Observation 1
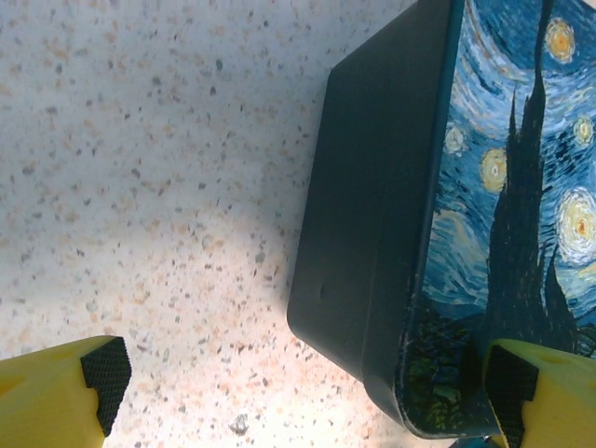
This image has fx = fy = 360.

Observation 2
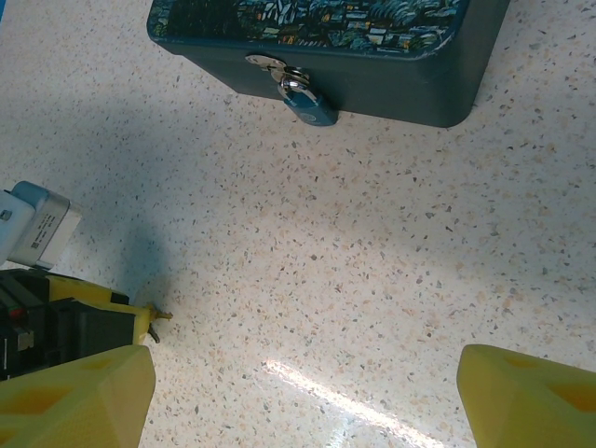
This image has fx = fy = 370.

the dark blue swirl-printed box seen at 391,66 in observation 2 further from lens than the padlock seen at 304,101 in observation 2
no

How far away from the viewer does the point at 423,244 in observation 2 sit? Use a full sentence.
The picture puts the point at 423,244 in observation 2 at a depth of 19.0 cm.

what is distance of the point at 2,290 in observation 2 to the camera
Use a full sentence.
The camera is separated from the point at 2,290 in observation 2 by 21.0 cm.

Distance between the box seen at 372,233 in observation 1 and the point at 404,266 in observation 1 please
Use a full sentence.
A straight line from the box seen at 372,233 in observation 1 to the point at 404,266 in observation 1 would be 1.9 cm long.

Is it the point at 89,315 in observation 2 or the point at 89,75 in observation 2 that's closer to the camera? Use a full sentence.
Weighing the point at 89,315 in observation 2 against the point at 89,75 in observation 2 for camera distance, the nearer is the point at 89,315 in observation 2.

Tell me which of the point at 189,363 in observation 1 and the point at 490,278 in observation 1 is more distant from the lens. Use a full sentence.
Comparing the point at 490,278 in observation 1 and the point at 189,363 in observation 1, the more distant object is the point at 189,363 in observation 1.

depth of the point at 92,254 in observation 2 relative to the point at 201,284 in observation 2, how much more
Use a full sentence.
Depth-wise, the point at 92,254 in observation 2 exceeds the point at 201,284 in observation 2 by 6.9 cm.

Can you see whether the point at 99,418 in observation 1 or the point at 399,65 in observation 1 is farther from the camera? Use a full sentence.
Looking at the point at 99,418 in observation 1 and the point at 399,65 in observation 1, the one further back is the point at 399,65 in observation 1.

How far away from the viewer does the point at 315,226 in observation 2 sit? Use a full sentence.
In camera coordinates, the point at 315,226 in observation 2 has a depth of 22.3 cm.

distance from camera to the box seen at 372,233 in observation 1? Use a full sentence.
The distance from the camera to the box seen at 372,233 in observation 1 is 11.2 cm.

